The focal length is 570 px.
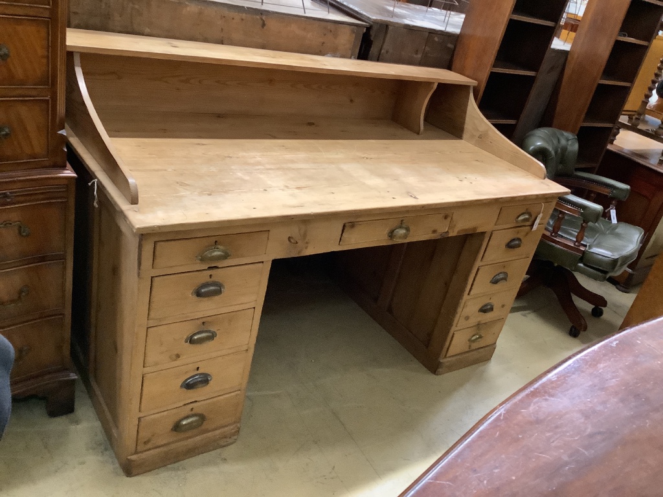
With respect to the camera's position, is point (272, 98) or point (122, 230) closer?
point (122, 230)

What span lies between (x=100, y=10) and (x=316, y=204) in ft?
3.09

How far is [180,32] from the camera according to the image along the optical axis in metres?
1.90

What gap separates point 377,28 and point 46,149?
1406mm

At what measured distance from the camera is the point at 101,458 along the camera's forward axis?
1.72 meters

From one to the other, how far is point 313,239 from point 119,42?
796 mm

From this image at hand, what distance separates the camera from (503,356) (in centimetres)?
268

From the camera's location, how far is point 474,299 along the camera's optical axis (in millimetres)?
2342

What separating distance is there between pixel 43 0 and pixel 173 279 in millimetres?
704

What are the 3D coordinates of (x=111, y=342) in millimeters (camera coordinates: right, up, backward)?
(-660, -282, -1692)

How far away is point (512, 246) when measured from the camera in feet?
7.43

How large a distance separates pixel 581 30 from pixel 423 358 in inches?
79.4

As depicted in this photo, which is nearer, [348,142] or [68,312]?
[68,312]

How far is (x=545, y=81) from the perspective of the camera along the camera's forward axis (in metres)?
3.10

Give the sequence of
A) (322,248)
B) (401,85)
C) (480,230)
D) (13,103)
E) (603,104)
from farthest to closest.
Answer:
(603,104) → (401,85) → (480,230) → (322,248) → (13,103)

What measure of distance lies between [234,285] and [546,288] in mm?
2419

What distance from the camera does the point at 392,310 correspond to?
8.73ft

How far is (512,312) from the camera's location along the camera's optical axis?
308 centimetres

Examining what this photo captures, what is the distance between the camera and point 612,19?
295cm

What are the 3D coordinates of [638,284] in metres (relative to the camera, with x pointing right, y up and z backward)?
(2.01, -0.24, -3.71)

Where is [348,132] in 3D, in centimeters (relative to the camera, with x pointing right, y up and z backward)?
(6, 46, -222)

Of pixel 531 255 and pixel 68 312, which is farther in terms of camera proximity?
pixel 531 255

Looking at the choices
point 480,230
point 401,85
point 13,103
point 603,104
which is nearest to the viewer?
point 13,103
